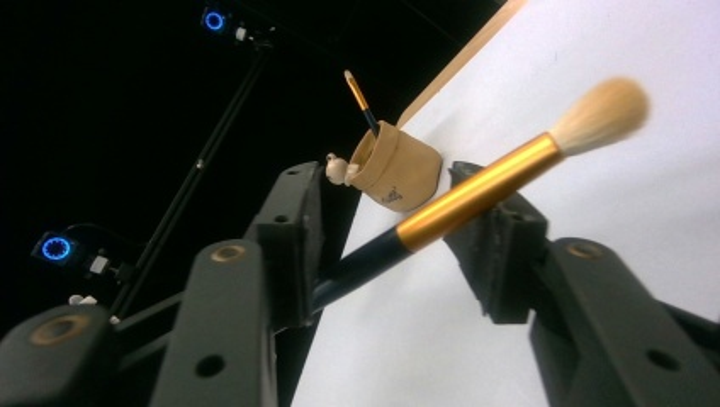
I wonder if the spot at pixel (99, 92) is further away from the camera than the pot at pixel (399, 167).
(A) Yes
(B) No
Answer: A
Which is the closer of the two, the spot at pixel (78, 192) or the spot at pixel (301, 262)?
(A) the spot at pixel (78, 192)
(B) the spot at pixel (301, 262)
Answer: B
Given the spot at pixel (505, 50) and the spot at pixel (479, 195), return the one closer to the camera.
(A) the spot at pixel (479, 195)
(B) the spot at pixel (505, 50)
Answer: A
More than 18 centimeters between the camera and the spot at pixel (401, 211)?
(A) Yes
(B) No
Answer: A
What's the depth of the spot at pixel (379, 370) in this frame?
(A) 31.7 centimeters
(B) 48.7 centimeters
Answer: A
